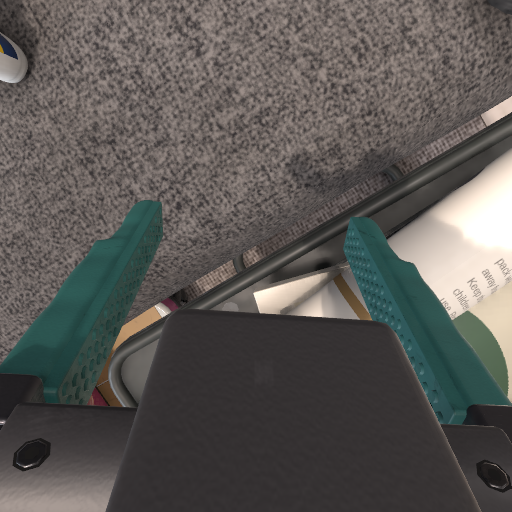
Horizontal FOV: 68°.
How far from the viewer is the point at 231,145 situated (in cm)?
43.4

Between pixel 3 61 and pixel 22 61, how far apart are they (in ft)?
0.09

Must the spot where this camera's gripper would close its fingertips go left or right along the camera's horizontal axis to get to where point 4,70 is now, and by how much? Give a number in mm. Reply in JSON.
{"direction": "left", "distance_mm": 271}

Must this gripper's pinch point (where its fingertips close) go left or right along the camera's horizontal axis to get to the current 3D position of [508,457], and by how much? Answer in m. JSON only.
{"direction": "right", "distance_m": 0.040}

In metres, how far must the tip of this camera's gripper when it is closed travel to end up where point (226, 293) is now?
0.16

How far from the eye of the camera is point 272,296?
276mm

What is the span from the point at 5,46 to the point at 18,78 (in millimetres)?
37

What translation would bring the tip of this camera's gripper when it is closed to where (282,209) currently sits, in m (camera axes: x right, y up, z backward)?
(0.034, 0.046, -0.314)

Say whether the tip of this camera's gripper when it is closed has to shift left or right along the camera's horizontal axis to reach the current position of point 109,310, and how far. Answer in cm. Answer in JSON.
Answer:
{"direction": "left", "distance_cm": 3.9}

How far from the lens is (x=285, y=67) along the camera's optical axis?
41.5cm

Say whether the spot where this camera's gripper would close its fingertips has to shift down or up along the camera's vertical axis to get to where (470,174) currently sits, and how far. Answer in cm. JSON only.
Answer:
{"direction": "up", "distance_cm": 4.9}

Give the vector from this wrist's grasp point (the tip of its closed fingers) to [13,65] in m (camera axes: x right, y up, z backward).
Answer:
(-0.265, 0.195, -0.248)

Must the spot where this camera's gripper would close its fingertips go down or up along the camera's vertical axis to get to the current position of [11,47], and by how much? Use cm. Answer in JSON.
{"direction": "up", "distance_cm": 21.3}

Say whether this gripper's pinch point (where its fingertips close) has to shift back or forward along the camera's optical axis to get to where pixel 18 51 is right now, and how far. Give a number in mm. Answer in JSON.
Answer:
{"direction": "forward", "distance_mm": 256}

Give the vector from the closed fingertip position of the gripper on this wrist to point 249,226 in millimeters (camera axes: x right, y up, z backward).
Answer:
(-8, 25, -319)

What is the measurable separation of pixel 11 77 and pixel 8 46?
3.1 centimetres

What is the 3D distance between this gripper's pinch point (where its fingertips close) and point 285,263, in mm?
147

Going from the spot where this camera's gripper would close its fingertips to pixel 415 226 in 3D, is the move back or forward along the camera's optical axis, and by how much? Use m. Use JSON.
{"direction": "forward", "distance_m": 0.053}

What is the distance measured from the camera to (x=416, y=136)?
0.47 meters

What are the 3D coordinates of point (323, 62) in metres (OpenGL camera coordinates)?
(0.073, 0.210, -0.412)
